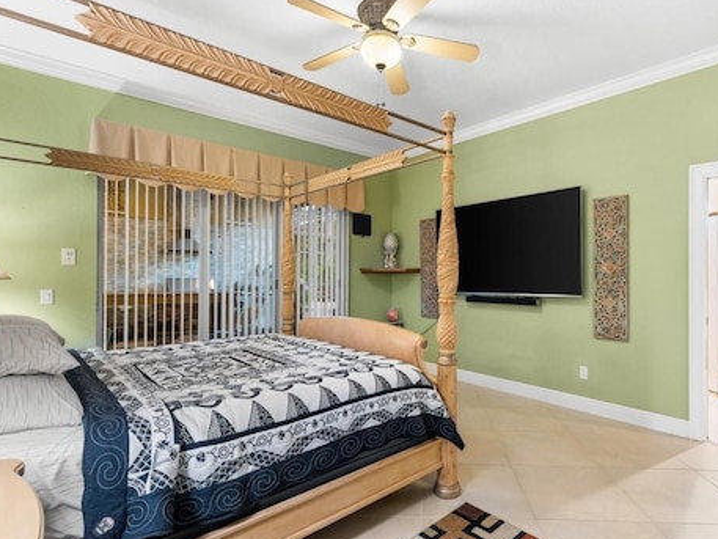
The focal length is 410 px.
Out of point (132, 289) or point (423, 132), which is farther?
point (423, 132)

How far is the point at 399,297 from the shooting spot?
5.11 m

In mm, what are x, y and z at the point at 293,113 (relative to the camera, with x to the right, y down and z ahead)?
(-597, -1505, 4028)

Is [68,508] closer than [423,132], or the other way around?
[68,508]

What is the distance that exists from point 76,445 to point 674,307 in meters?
3.49

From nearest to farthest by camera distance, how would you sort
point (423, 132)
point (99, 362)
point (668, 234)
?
point (99, 362) < point (668, 234) < point (423, 132)

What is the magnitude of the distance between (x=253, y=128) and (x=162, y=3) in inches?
64.0

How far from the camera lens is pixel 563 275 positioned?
11.0 feet

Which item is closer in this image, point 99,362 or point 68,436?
point 68,436

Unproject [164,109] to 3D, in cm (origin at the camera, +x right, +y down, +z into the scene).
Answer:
(-161, -136, 369)

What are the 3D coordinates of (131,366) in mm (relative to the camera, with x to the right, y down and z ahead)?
(-1125, 492, 2231)

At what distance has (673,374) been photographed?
108 inches

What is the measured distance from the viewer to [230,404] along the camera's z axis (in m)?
1.59

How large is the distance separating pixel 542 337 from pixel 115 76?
4.14 m

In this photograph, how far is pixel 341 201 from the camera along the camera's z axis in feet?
15.3

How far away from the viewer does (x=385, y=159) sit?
2.39 meters

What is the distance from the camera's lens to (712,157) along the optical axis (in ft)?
8.38

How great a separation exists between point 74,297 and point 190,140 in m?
1.54

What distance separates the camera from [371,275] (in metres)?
5.04

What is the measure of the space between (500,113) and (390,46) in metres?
2.09

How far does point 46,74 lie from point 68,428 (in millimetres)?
2949

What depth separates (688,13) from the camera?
7.19ft

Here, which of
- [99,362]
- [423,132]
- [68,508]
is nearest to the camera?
[68,508]
